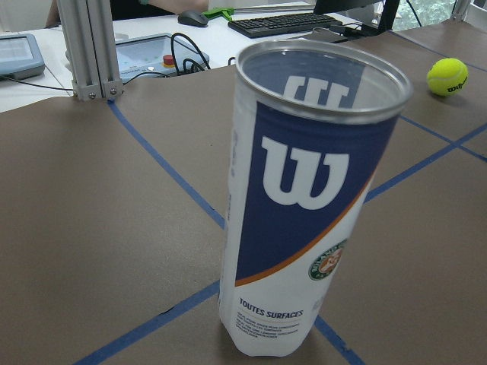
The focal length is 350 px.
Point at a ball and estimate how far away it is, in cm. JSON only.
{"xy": [447, 76], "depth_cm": 63.8}
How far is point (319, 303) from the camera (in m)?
0.226
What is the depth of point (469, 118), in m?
0.612
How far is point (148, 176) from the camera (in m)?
0.417
